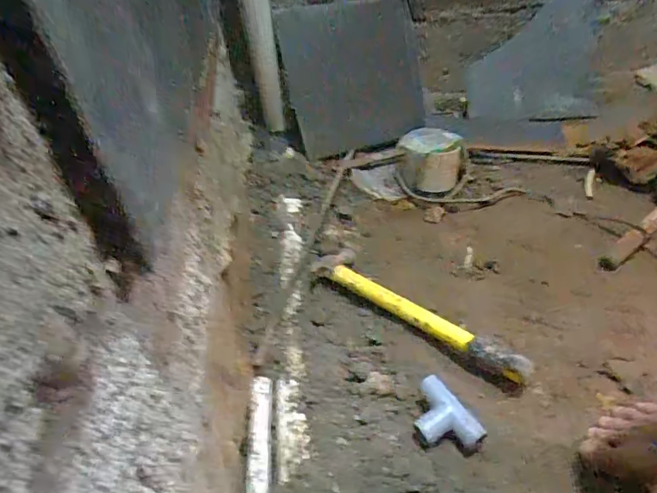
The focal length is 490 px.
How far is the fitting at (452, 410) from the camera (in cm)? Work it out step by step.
Endpoints: (421, 381), (479, 444)
True size: about 9.6 cm
Size in pixels = sqrt((479 - 421)^2 + (444 - 381)^2) = 86 px
Depth = focal length * true size / size in pixels = 490 * 9.6 / 86 = 54.7 cm
